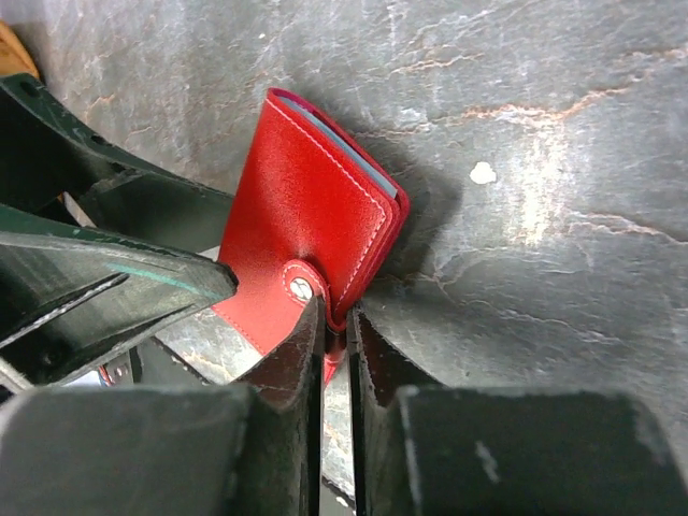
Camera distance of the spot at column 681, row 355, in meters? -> 0.093m
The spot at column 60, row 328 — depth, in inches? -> 5.6in
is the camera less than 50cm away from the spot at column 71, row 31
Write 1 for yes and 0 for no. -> 1
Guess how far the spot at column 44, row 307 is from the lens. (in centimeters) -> 13.6cm
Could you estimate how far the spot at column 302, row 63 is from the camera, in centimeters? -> 15.8cm
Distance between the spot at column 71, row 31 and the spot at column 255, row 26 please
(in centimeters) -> 25.9cm
